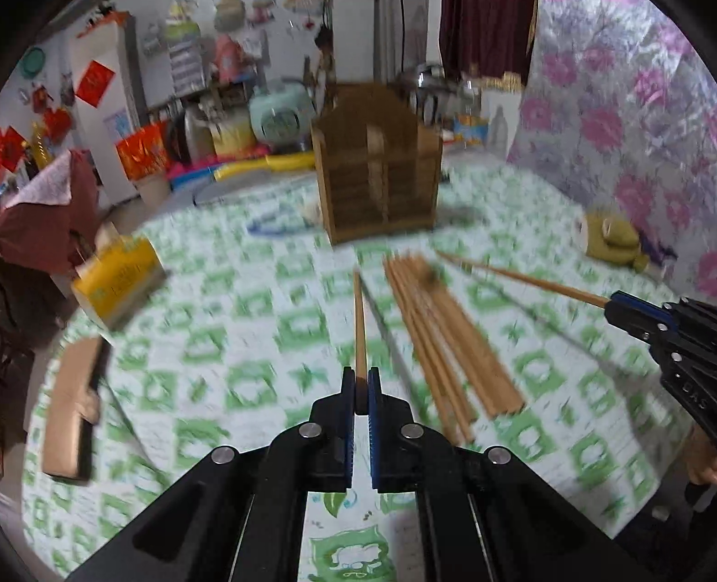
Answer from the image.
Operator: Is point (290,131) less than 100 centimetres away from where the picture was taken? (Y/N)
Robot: Y
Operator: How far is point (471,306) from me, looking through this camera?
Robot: The camera is 26.1 centimetres from point (471,306).
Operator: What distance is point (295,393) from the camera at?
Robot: Point (295,393) sits about 19.8 centimetres away.
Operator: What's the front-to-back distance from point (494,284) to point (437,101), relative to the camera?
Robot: It's 47.5 centimetres deeper.
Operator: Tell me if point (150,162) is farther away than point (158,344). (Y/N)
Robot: Y
